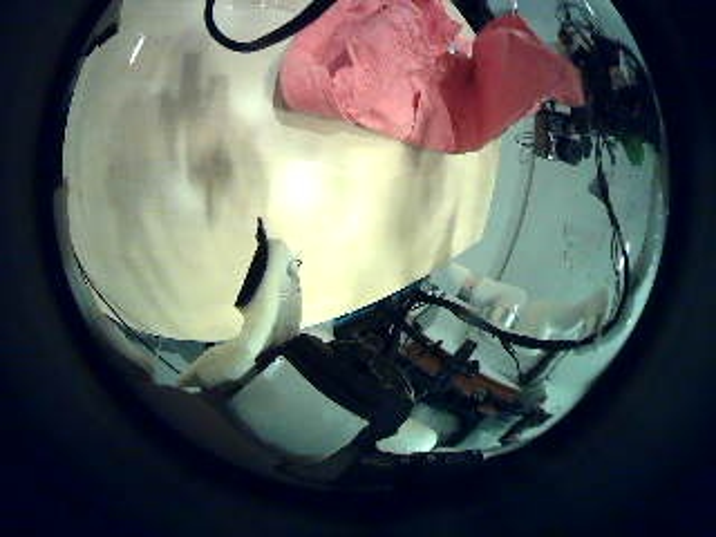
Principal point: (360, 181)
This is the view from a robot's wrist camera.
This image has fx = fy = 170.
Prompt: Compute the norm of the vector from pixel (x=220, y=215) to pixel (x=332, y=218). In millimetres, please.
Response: 123

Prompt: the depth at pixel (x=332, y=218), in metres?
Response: 0.203

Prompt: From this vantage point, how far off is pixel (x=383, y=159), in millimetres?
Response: 233

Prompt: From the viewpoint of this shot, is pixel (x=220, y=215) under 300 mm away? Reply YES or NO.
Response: YES.

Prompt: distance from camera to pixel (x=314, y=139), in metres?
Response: 0.172

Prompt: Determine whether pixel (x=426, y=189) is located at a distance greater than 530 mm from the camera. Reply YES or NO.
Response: NO.

